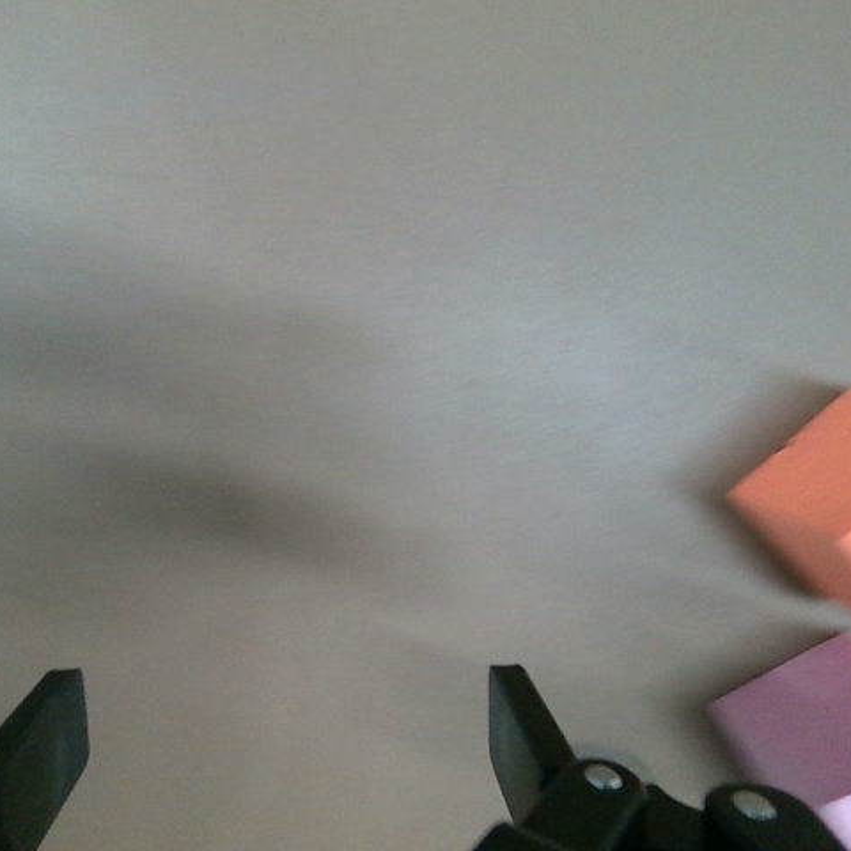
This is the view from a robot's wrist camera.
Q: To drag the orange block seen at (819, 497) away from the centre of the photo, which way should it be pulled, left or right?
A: right
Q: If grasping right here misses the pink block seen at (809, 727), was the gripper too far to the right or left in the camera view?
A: left
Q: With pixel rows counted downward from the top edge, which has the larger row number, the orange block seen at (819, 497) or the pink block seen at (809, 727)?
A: the pink block
